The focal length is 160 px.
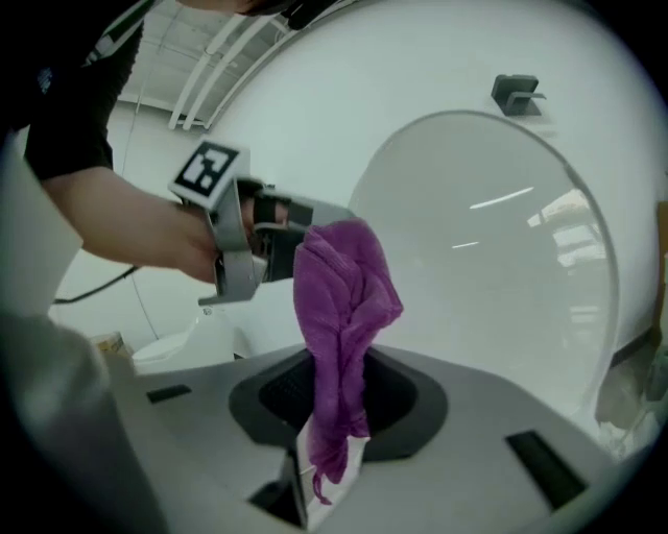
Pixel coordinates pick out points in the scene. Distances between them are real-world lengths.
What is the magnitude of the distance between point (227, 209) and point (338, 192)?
484 millimetres

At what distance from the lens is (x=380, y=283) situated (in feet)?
0.346

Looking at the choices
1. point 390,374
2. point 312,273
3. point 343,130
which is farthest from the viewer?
point 343,130

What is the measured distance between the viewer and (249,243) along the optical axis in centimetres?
15.8

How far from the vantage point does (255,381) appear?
0.180 ft

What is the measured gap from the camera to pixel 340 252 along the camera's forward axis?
112 millimetres

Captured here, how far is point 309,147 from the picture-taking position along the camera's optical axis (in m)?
0.573

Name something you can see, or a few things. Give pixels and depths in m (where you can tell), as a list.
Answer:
- cloth (342, 298): 0.101 m
- lid (491, 260)

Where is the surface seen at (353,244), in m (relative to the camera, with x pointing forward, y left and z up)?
(0.115, -0.011, 0.017)

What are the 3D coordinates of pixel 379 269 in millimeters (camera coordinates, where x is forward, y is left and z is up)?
(110, -29, -2)

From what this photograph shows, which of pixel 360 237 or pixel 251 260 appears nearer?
pixel 360 237

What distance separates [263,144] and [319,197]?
57.9 centimetres

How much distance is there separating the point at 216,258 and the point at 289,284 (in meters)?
0.583

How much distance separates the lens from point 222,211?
0.116m

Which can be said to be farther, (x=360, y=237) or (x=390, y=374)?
(x=360, y=237)

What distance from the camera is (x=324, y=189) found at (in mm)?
563

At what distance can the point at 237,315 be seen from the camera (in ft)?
3.299

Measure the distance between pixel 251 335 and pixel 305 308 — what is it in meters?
1.118
